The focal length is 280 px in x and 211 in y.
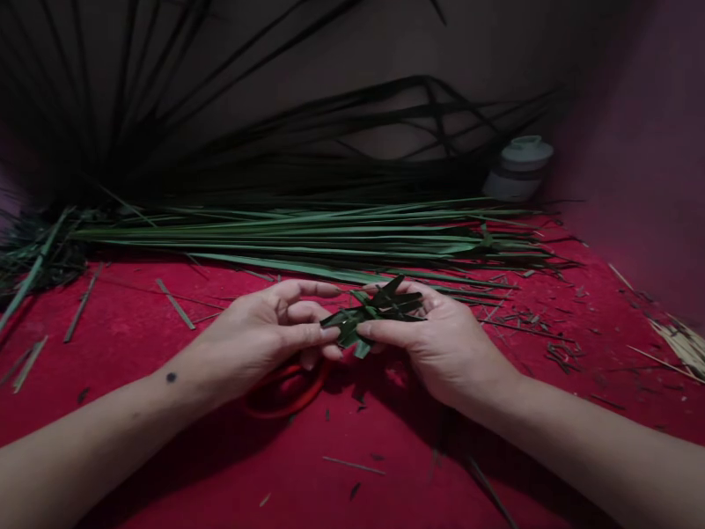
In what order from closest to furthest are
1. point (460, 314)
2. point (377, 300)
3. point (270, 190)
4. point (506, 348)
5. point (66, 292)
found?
point (460, 314) → point (377, 300) → point (506, 348) → point (66, 292) → point (270, 190)

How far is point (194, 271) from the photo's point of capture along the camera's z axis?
35.2 centimetres

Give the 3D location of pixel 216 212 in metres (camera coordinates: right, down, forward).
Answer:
(-0.197, -0.099, 0.413)

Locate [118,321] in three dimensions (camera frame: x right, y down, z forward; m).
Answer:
(-0.244, 0.079, 0.295)

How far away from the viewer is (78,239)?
378 mm

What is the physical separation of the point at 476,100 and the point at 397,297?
0.436 metres

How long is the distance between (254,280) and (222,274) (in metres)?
0.045

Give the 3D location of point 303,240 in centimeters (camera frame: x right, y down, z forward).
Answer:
(-6.3, -4.1, 36.4)

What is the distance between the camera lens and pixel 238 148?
0.428 metres

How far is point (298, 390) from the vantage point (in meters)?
0.222

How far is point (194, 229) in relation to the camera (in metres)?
0.388

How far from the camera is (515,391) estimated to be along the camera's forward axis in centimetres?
15.2

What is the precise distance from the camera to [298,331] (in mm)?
194

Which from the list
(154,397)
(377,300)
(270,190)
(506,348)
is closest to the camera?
(154,397)

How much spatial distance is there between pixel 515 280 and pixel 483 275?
0.036 m

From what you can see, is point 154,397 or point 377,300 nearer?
point 154,397

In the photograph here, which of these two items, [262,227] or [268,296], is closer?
[268,296]

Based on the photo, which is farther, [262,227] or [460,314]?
[262,227]

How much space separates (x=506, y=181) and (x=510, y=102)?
14.7 cm

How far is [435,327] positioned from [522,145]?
0.408 metres

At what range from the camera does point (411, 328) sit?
0.179m

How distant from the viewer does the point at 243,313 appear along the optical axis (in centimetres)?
18.0

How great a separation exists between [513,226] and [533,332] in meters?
0.218
